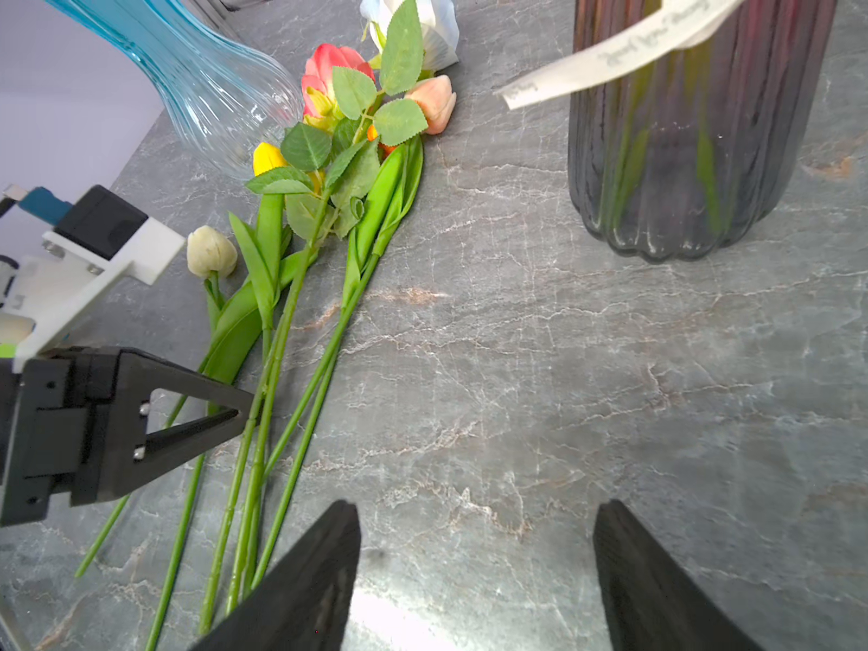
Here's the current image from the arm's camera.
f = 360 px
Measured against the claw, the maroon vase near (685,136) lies right.
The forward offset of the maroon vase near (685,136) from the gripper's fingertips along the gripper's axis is 90 mm.
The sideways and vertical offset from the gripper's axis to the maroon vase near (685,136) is 79 mm to the right and 83 mm up.
